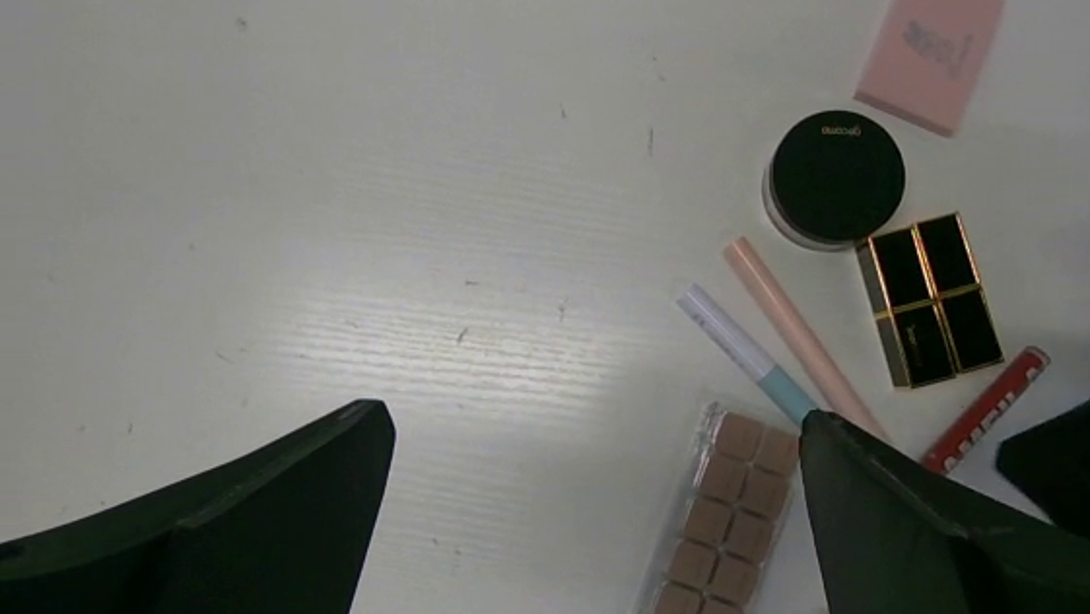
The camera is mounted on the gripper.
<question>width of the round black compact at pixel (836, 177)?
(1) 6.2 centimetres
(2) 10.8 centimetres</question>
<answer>1</answer>
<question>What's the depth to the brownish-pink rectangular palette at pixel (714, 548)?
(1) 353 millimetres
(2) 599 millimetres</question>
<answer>1</answer>
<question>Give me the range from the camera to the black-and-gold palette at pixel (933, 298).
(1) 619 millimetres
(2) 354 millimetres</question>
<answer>2</answer>
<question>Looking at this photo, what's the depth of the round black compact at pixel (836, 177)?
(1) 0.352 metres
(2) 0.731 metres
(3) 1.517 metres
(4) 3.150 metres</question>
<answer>1</answer>
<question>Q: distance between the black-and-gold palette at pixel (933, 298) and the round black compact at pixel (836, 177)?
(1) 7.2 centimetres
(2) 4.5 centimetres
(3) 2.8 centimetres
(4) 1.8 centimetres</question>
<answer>1</answer>
